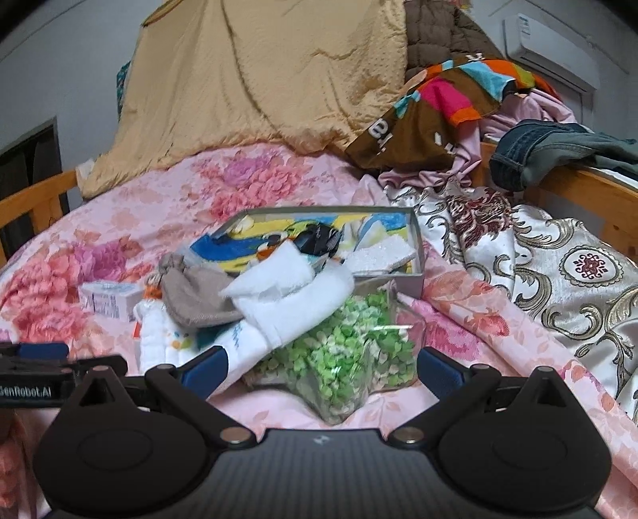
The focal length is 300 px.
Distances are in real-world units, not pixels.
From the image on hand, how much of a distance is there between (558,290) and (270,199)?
0.652 meters

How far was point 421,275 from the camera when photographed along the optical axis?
0.329m

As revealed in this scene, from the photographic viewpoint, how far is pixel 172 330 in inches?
9.00

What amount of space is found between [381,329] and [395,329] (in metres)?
0.012

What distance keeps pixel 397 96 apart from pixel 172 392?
90.2cm

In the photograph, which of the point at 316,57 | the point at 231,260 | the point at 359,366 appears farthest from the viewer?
the point at 316,57

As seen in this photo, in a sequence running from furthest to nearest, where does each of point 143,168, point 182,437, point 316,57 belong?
point 316,57
point 143,168
point 182,437

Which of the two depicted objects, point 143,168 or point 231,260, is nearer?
point 231,260

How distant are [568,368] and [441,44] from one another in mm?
943

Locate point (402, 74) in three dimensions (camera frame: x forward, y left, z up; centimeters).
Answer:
(72.0, -24.0, 61.1)

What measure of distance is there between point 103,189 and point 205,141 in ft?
1.171

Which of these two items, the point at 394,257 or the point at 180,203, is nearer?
the point at 394,257

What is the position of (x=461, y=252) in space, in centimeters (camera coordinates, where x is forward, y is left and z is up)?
(39.5, -20.1, 3.6)

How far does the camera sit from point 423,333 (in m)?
0.243

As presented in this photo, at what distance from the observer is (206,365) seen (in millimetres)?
107

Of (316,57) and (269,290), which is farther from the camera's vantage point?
(316,57)

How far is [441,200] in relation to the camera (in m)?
0.526

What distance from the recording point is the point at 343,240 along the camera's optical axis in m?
0.470

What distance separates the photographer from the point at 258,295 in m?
0.255

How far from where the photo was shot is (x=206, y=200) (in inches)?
26.81

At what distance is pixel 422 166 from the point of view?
1.958 feet

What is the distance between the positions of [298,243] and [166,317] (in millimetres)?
217

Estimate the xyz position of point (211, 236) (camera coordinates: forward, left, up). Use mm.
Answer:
(497, 197, 71)
